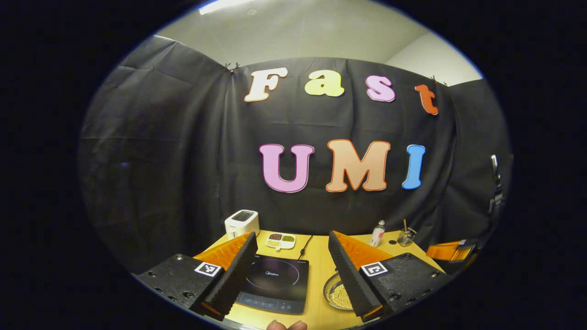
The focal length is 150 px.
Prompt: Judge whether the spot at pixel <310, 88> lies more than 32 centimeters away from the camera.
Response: yes

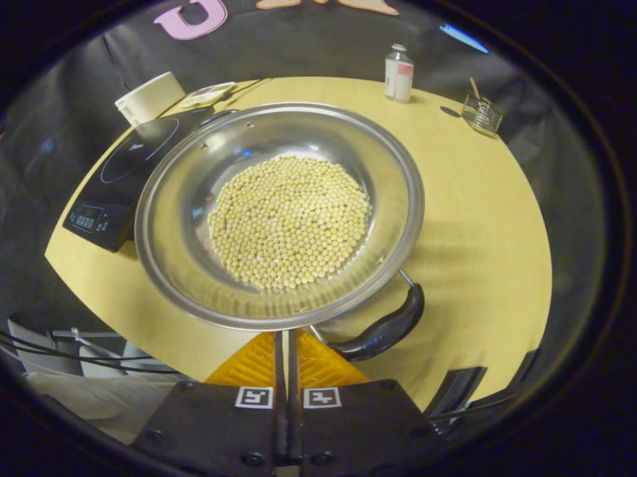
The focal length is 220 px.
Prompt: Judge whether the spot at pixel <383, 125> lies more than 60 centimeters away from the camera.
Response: no

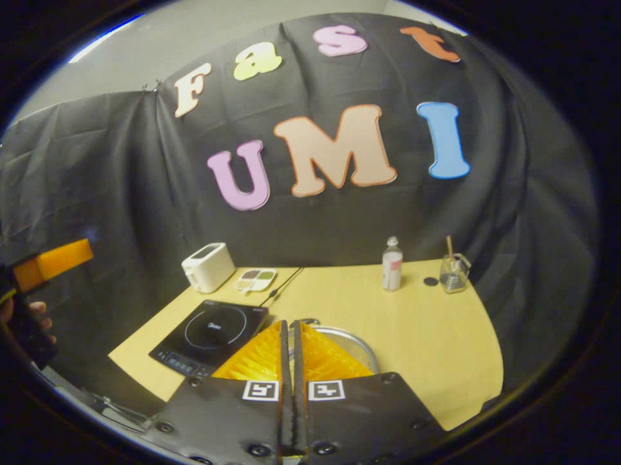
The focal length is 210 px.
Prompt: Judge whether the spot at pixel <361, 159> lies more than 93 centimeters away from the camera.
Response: no

